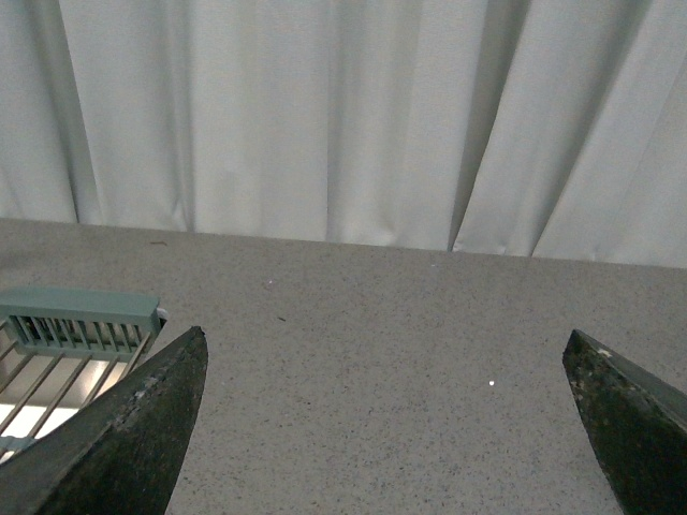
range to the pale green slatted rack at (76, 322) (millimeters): 472
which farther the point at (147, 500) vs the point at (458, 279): point at (458, 279)
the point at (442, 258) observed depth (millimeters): 645
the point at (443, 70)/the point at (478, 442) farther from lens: point at (443, 70)
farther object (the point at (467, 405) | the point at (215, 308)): point at (215, 308)
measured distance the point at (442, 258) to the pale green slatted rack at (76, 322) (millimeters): 484
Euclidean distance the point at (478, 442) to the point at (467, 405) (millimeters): 41
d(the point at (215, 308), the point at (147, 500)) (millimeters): 460
